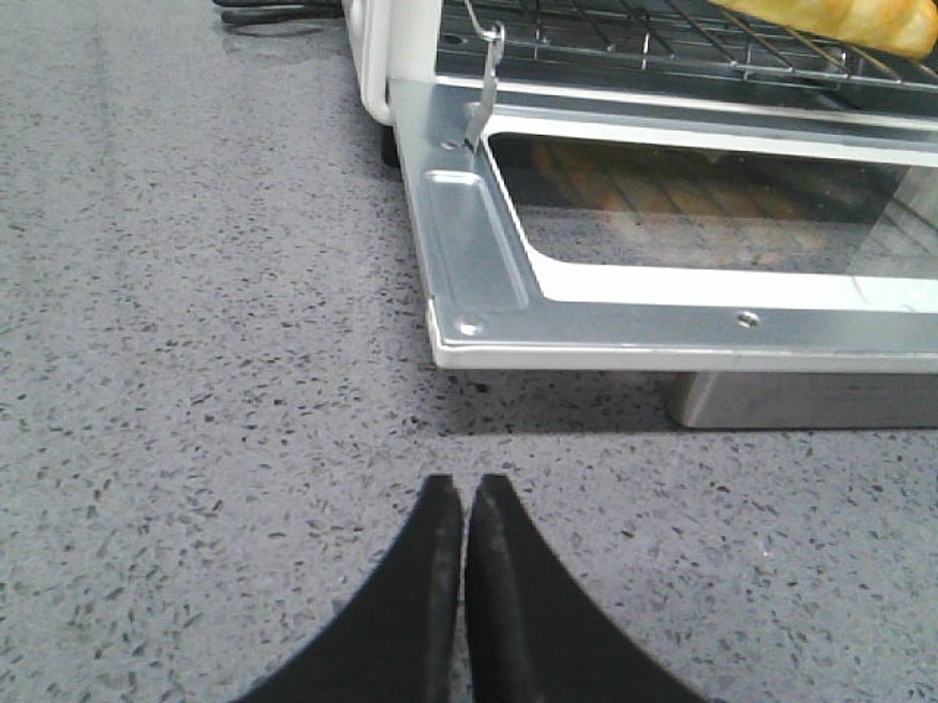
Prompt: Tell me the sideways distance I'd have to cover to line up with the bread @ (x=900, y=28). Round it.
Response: Something like 0.17 m to the right.

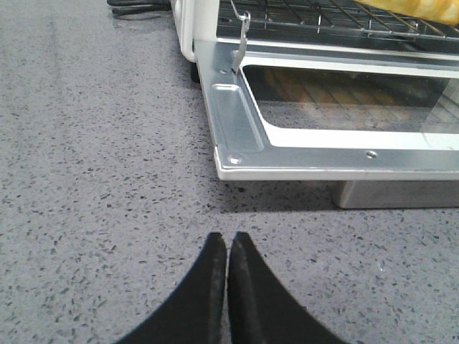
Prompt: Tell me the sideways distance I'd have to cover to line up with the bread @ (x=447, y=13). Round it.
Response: Something like 0.18 m to the right.

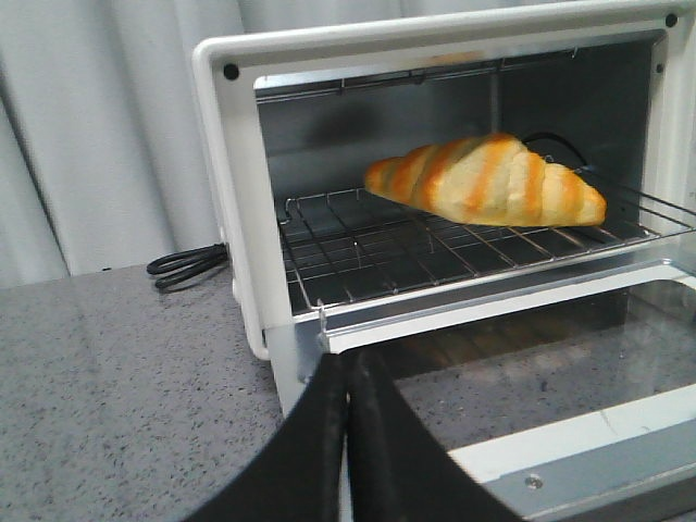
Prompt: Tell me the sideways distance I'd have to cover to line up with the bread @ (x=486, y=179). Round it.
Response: Something like 0.09 m to the right.

